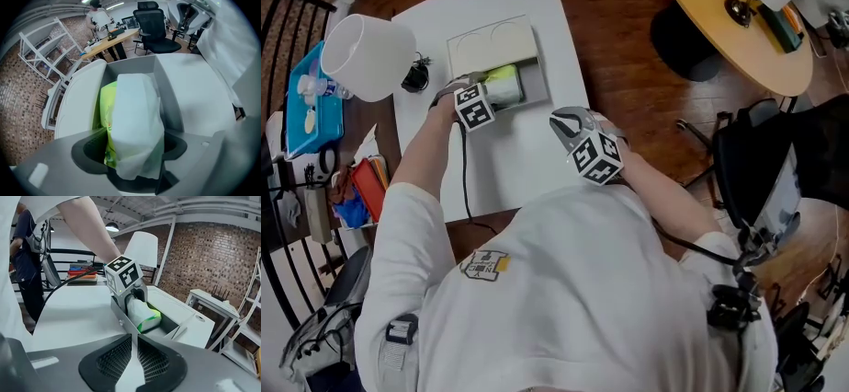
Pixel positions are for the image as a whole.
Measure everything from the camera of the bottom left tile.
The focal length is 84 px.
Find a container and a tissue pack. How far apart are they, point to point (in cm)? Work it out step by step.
Container: pixel (179, 328), depth ≈ 23.0 cm
Tissue pack: pixel (143, 314), depth ≈ 24.0 cm
Gap across the image ≈ 12.2 cm
Depth gap = 24.0 − 23.0 = 1.0 cm
Distance = √(gap across the image² + depth gap²) = √(12.2² + 1.0²) = 12.2 cm
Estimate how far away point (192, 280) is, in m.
1.803
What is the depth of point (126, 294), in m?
0.260
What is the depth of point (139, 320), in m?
0.233
